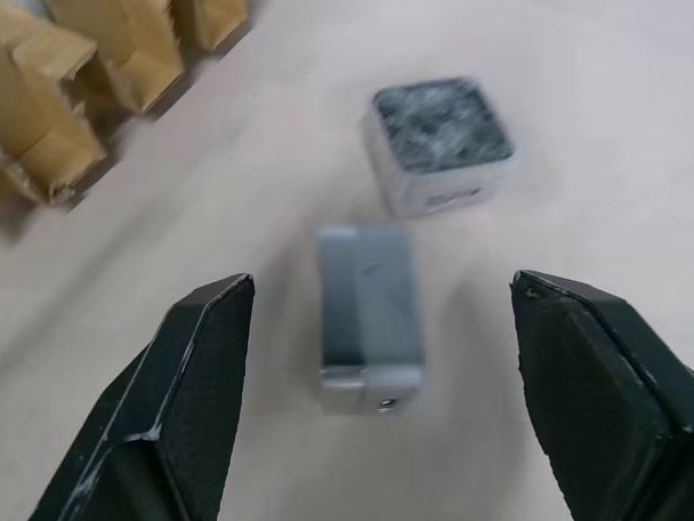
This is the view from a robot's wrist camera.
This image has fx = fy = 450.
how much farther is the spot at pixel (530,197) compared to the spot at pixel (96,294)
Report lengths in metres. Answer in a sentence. In this image, the spot at pixel (530,197) is behind the spot at pixel (96,294) by roughly 0.030 metres.
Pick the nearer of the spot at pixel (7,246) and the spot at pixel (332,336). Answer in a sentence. Checking the spot at pixel (7,246) against the spot at pixel (332,336), the one with less depth is the spot at pixel (332,336).
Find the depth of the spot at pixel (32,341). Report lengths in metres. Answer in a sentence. The spot at pixel (32,341) sits 0.128 metres from the camera.
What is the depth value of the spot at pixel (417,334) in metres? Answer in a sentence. The image puts the spot at pixel (417,334) at a depth of 0.110 metres.
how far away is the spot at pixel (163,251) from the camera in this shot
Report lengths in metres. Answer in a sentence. The camera sees the spot at pixel (163,251) at a depth of 0.146 metres.
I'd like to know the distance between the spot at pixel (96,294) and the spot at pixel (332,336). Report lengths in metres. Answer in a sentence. The straight-line distance between the spot at pixel (96,294) and the spot at pixel (332,336) is 0.081 metres.
